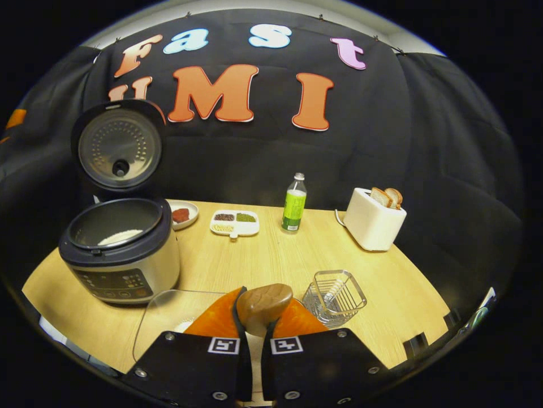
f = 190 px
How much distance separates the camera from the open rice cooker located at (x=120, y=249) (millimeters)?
The depth is 173 mm.
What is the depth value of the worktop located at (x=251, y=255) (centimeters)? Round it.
The camera is 44 cm from the worktop located at (x=251, y=255).
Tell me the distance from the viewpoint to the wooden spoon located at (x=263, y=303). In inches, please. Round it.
Maybe 4 in.
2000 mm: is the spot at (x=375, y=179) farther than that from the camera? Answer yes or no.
no
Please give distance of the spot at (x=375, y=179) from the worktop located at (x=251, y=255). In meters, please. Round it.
Looks like 0.71 m.
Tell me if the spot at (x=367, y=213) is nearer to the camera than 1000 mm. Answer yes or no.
yes
